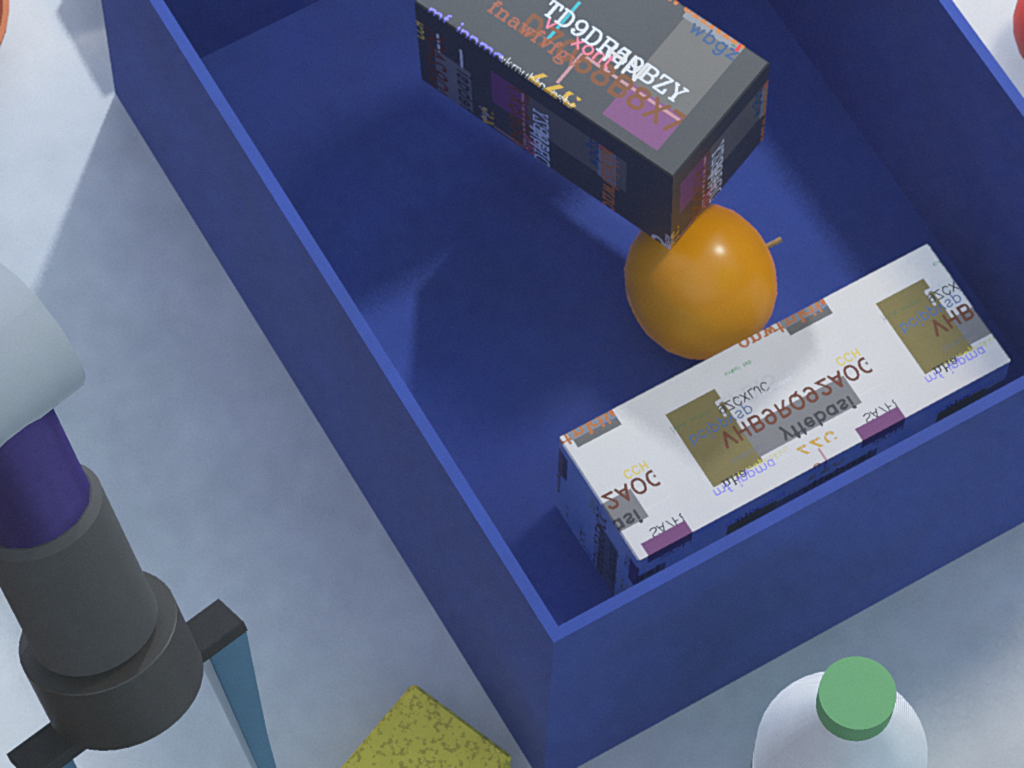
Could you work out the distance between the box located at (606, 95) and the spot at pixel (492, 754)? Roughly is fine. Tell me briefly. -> 0.3 meters or so.
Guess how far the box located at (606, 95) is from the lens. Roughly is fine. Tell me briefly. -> Depth: 1.7 meters.
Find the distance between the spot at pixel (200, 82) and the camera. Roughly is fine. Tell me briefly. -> It's about 1.7 meters away.
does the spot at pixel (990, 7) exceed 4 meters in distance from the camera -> no
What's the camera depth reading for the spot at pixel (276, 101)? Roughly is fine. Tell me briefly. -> I'd estimate 1.8 meters.
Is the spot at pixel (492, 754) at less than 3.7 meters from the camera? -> yes
